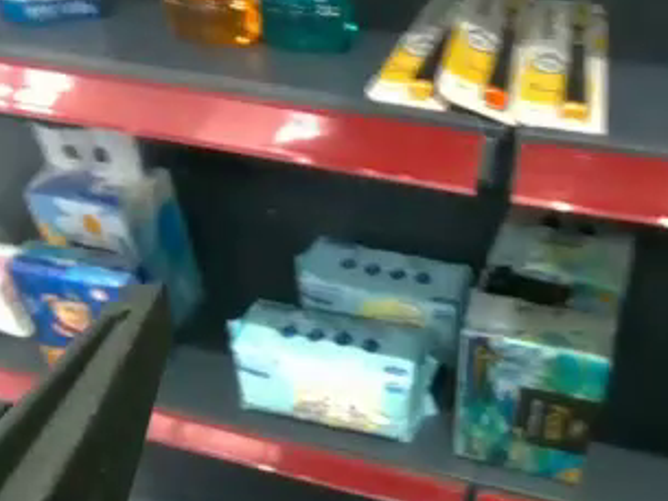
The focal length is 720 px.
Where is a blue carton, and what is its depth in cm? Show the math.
Location: (334, 368)
Edges: (232, 353), (429, 387)
Size in pixels = sqrt((429 - 232)^2 + (387 - 353)^2) = 200 px
True size ≈ 20.9 cm
Depth = focal length * true size / size in pixels = 720 * 20.9 / 200 = 75.2 cm
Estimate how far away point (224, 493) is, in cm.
114.9
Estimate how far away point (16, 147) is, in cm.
95.4
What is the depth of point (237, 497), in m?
1.143
